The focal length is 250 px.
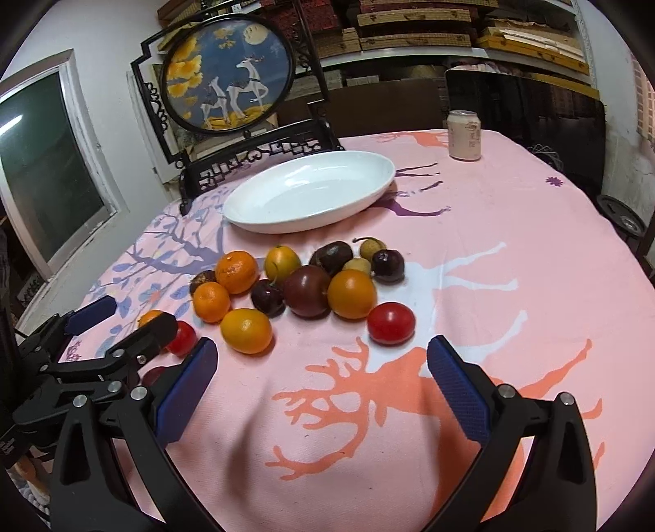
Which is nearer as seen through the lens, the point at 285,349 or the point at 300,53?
the point at 285,349

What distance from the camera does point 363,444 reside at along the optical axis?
0.115 m

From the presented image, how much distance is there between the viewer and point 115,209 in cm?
101.5

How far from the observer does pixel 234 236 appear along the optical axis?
339mm

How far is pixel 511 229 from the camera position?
0.700 ft

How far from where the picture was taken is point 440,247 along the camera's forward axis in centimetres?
22.5

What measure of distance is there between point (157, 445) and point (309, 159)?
47.2 centimetres

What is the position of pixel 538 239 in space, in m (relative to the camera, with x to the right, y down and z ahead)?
(0.223, -0.029, 0.191)

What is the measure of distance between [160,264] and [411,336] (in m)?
0.374

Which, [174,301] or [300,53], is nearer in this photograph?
[174,301]

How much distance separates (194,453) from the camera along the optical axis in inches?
4.79

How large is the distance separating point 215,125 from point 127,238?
1028 millimetres

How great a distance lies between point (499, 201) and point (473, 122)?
18.7 centimetres

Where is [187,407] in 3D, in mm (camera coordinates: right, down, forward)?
(-48, 49, 69)

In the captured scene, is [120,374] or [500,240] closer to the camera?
[120,374]

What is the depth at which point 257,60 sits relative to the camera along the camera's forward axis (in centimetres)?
39.5

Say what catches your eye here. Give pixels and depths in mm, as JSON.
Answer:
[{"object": "red tomato", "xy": [390, 323], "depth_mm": 156}, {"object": "yellow-orange fruit", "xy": [246, 330], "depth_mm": 171}]

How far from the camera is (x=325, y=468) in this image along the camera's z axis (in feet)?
0.354
